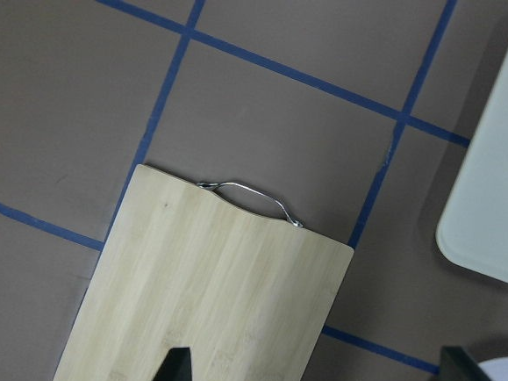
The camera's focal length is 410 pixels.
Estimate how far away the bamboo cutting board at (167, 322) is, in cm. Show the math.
True size ≈ 24.0 cm
Edges: (88, 291), (301, 375)
Size in the image = sqrt((301 - 88)^2 + (375 - 291)^2) = 229 px
Distance = focal length * true size / size in the image = 410 * 24.0 / 229 = 43.0 cm
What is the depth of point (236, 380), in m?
0.430
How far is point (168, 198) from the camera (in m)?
0.417
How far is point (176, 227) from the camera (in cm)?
41.8
